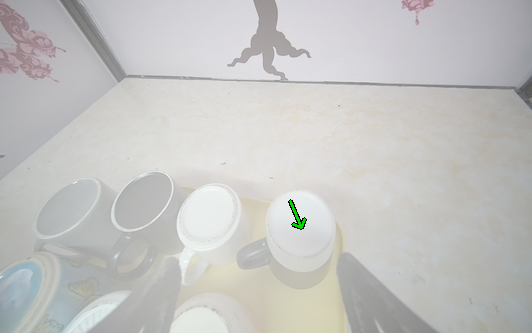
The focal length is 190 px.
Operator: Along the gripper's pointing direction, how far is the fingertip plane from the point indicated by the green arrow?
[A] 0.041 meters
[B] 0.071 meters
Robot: B
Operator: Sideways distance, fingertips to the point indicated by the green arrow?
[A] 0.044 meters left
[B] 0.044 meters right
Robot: B
